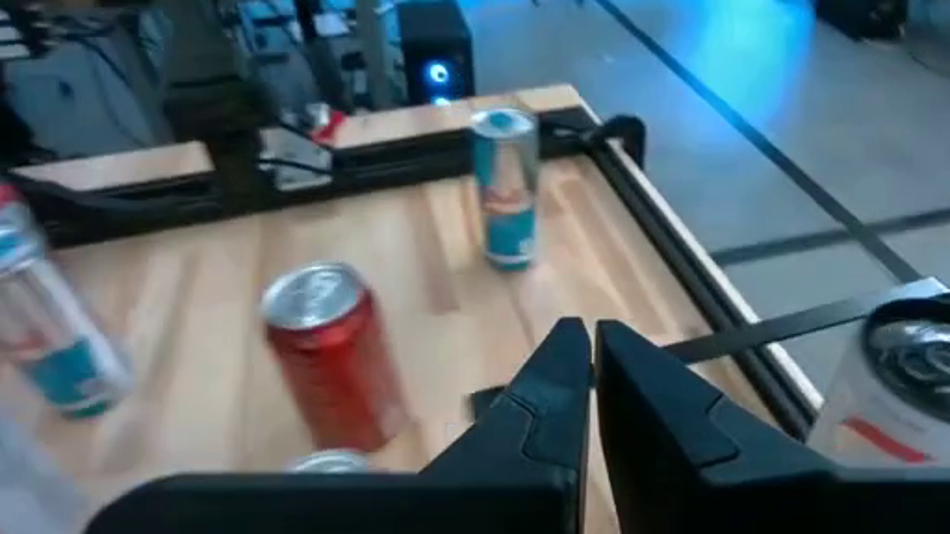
With 12 o'clock as straight ahead, which is closer to the direction of the red can at pixel <323, 325> for a viewer in front of the camera looking back at it: 3 o'clock or 9 o'clock?
3 o'clock.

Which way would a fan aimed from the silver can at pixel <19, 301> at the red can at pixel <323, 325> push the air, left or right as seen by the camera?
Right.

Moving the silver can at pixel <19, 301> away from the photo's centre by pushing: which side is the pusher on, left or right?
Right.

